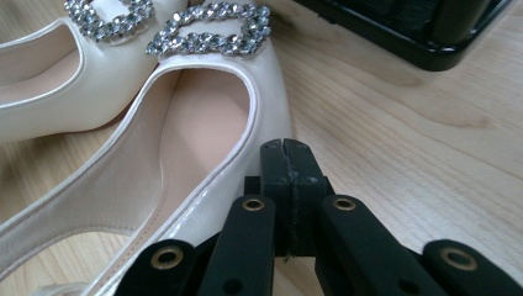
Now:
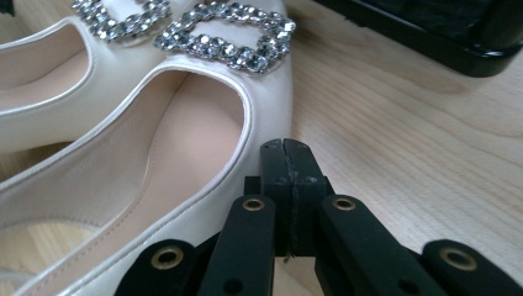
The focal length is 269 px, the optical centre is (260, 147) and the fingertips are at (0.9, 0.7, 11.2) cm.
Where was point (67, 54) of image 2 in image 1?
[61, 53]
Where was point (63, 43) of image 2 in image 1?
[58, 43]
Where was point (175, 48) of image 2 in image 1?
[168, 51]
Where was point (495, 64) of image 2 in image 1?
[448, 59]
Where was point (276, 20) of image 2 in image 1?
[252, 9]
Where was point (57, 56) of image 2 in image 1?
[53, 54]
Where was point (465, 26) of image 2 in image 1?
[422, 22]
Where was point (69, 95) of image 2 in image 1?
[63, 90]
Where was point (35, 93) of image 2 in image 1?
[33, 88]
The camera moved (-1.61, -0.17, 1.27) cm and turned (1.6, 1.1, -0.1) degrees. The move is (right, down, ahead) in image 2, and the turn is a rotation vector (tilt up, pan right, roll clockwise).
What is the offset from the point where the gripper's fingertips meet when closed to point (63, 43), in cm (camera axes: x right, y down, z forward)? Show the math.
In image 1: (58, 43)
Lens distortion: small
Corrected for the turn = (58, 43) rotated by (-1.6, -1.1, 0.1) degrees = (52, 50)
Shift in x = 52 - 63 = -11 px
Pixels from centre = 52 - 260 = -208 px
Depth = (focal length × move right - pixels from centre × move ahead) / shift = (269 × (-1.61) - (-208) × 1.27) / (-11) = (-433.09 - (-264.16)) / (-11) = -168.93 / (-11) = 15.4 cm
Right of the camera = (x - centre x) × depth / focal length = (63 - 260) × 15.4 / 269 = -11.3 cm
Down from the camera = (y - centre y) × depth / focal length = (43 - 147) × 15.4 / 269 = -6.0 cm
Offset = (right, down, depth) - fingertips = (-11.3, -6.0, 15.4) - (0.9, 0.7, 11.2) = (-12.2, -6.7, 4.2) cm
Between the fingers? no
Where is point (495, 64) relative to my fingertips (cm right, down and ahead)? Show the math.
In image 1: (448, 59)
Lens distortion: small
Corrected for the turn = (448, 59) rotated by (-1.6, -1.1, 0.1) degrees = (439, 69)
Shift in x = 439 - 495 = -56 px
Pixels from centre = 439 - 260 = 179 px
Depth = (focal length × move right - pixels from centre × move ahead) / shift = (269 × (-1.61) - 179 × 1.27) / (-56) = (-433.09 - 227.33) / (-56) = -660.42 / (-56) = 11.8 cm
Right of the camera = (x - centre x) × depth / focal length = (495 - 260) × 11.8 / 269 = 10.3 cm
Down from the camera = (y - centre y) × depth / focal length = (64 - 147) × 11.8 / 269 = -3.6 cm
Offset = (right, down, depth) - fingertips = (10.3, -3.6, 11.8) - (0.9, 0.7, 11.2) = (9.4, -4.3, 0.6) cm
Between the fingers? no
